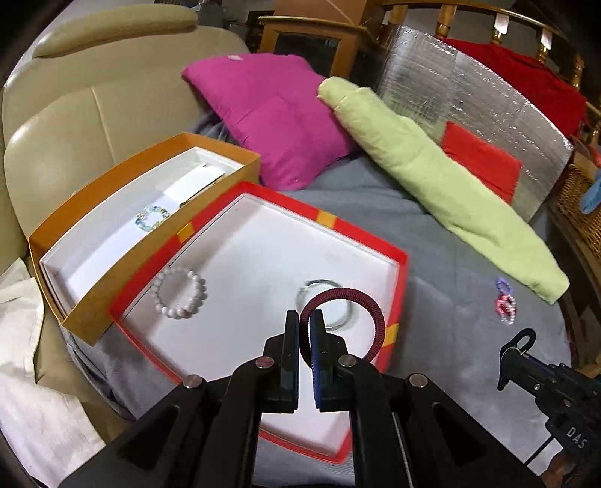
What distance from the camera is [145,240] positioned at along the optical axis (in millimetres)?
202

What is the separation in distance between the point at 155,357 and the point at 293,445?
14.8 cm

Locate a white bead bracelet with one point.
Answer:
(181, 294)

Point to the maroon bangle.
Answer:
(343, 322)

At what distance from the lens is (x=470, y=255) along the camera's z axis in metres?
0.399

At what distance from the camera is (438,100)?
67.7 cm

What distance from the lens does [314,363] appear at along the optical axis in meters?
0.080

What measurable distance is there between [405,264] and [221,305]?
22.6 centimetres

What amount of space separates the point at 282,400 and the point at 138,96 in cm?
53.7

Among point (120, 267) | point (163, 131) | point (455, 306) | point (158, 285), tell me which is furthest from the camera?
point (163, 131)

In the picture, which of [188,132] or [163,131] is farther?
[188,132]

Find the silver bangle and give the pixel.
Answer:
[326, 307]

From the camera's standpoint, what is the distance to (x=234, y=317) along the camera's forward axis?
0.731 ft

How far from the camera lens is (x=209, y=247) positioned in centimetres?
27.2

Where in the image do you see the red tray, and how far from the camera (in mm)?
[397,300], 243 mm

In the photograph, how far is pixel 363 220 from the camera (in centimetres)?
37.6

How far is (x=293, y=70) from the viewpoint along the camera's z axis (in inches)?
16.30

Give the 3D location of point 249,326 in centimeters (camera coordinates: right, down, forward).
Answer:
(-5.1, 6.9, 21.9)

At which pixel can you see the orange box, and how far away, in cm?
[108,300], 17.4 cm

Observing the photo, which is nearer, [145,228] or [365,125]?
[145,228]

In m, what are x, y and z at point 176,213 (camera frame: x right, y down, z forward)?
(-0.140, -0.050, 0.231)

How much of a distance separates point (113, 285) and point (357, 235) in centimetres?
30.4
